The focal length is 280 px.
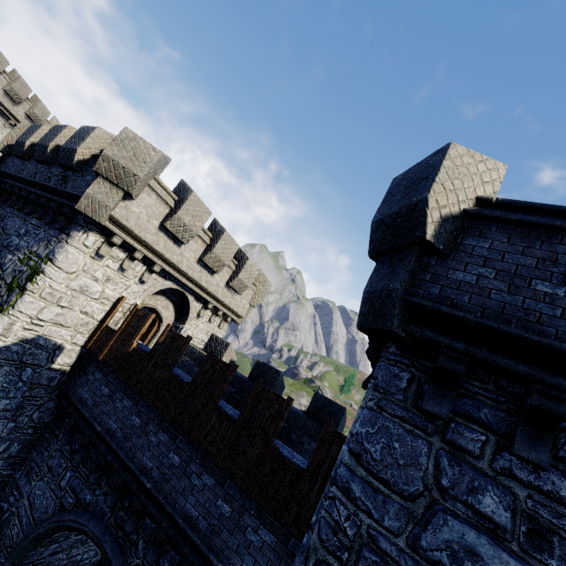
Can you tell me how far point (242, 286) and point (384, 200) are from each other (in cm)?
1123

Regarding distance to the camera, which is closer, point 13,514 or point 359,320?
point 359,320

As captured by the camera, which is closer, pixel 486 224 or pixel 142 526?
pixel 486 224

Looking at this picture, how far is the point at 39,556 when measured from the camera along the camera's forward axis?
29.4 ft

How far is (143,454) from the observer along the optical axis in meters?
7.97

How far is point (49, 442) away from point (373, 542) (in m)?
11.5

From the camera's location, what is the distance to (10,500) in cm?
936

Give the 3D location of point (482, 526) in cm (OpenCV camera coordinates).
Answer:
(224, 274, 319)

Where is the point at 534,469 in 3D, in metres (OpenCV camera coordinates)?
(2.89, 2.14, 3.25)

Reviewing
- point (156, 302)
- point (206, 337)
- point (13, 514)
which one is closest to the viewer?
point (13, 514)

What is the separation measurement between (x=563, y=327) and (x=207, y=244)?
40.4 feet

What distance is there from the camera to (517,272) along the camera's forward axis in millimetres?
3807

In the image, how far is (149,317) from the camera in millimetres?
9914

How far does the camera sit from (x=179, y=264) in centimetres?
1229

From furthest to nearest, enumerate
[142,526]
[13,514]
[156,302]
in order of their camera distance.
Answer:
[156,302], [13,514], [142,526]

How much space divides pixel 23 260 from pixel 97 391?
5.18 metres

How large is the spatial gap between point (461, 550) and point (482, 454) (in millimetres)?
1045

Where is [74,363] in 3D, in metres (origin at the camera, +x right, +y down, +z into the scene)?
(-7.67, 2.98, 10.42)

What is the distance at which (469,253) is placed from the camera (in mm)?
4148

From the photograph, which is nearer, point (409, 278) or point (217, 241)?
point (409, 278)

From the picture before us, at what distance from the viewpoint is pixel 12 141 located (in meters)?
14.3

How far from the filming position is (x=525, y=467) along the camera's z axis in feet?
10.8

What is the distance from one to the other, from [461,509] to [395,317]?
2333mm
